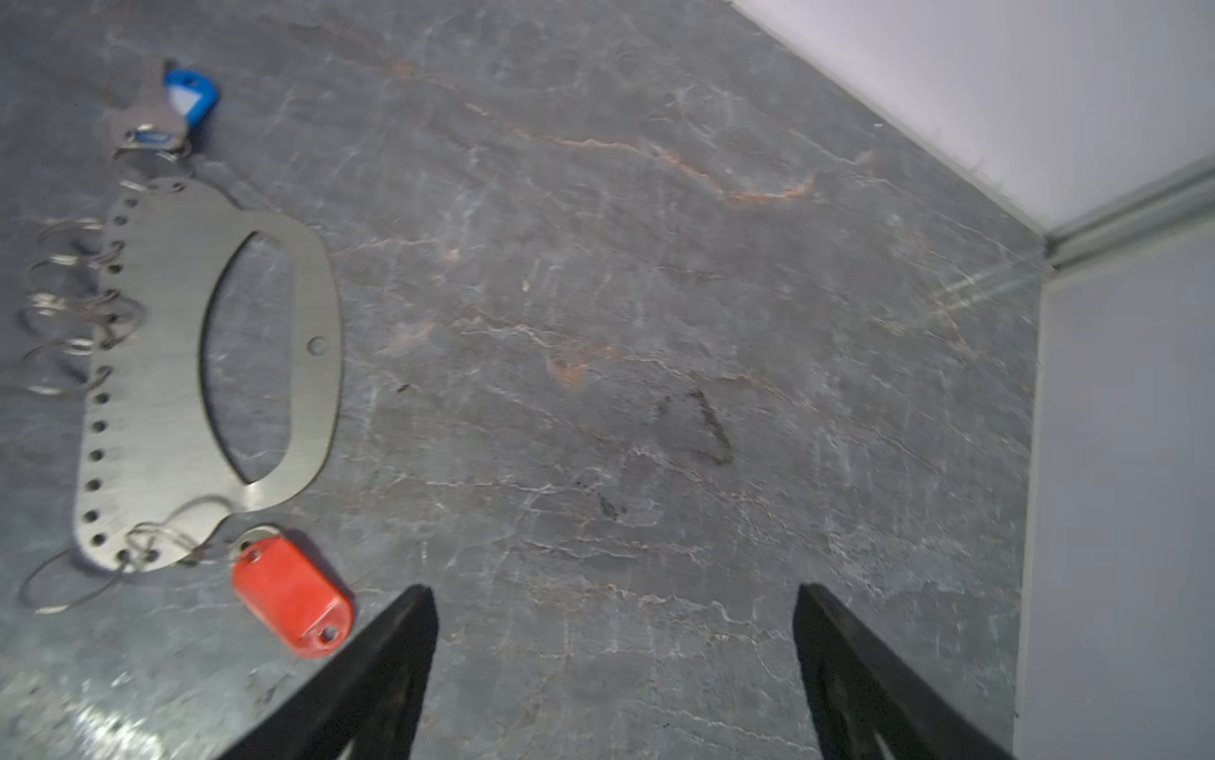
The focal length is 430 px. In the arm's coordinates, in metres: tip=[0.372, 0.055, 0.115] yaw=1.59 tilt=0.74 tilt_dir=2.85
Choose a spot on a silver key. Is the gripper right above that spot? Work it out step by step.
Silver key: at (141, 111)
Going straight down, the gripper lands at: (546, 538)
Offset right in the image: about -0.185 m
Offset up in the image: about 0.177 m
Image right, in the arm's axes = (cos(yaw), sin(yaw)) = (cos(1.59), sin(1.59)) = (-0.019, 1.000)
Image up, in the arm's axes = (-sin(yaw), cos(yaw)) = (-1.000, -0.019)
Move = offset right * image right + offset up * image up = -0.185 * (-0.019, 1.000) + 0.177 * (-1.000, -0.019) = (-0.173, -0.188) m
New position = tip + move = (0.372, 0.055) + (-0.173, -0.188) = (0.199, -0.133) m
Distance to move = sqrt((-0.173)^2 + (-0.188)^2) = 0.255 m
Lined up (within 0.02 m)? 0.255 >= 0.02, so no
